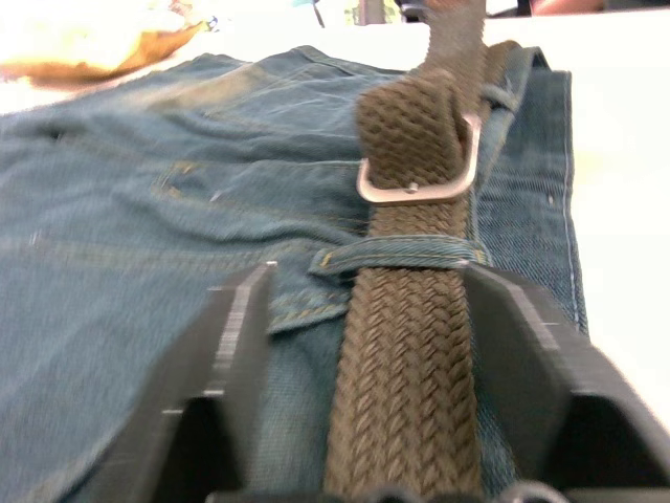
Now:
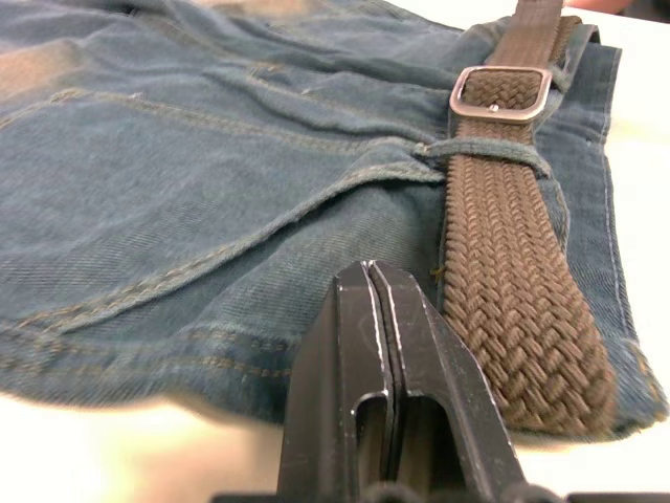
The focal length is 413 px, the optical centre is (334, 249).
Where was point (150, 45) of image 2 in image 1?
[69, 168]
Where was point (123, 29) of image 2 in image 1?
[42, 158]
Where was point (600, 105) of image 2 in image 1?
[558, 143]
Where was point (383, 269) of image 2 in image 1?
moved
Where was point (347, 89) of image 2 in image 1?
[261, 184]
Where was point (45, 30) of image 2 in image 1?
out of view
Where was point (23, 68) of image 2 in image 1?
out of view
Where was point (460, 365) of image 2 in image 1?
on the gripper
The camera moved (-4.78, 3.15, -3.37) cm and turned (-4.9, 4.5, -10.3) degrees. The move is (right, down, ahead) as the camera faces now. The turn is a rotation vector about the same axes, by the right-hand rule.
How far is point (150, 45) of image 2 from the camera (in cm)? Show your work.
In image 1: (69, 168)
Lens distortion: small
With the camera's turn undone = (69, 168) rotated by (4.9, -4.5, 10.3) degrees = (37, 72)
Parallax in x = 37 − 150 = -113 px
Pixels from centre = 37 − 334 = -297 px
Depth = (focal length × move right − pixels from centre × move ahead) / parallax = (413 × (-4.78) − (-297) × (-3.37)) / (-113) = (-1974.14 − 1000.89) / (-113) = -2975.03 / (-113) = 26.3 cm
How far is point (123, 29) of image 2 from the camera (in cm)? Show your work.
In image 1: (42, 158)
Lens distortion: small
With the camera's turn undone = (42, 158) rotated by (4.9, -4.5, 10.3) degrees = (8, 54)
Parallax in x = 8 − 123 = -115 px
Pixels from centre = 8 − 334 = -326 px
Depth = (focal length × move right − pixels from centre × move ahead) / parallax = (413 × (-4.78) − (-326) × (-3.37)) / (-115) = (-1974.14 − 1098.62) / (-115) = -3072.76 / (-115) = 26.7 cm
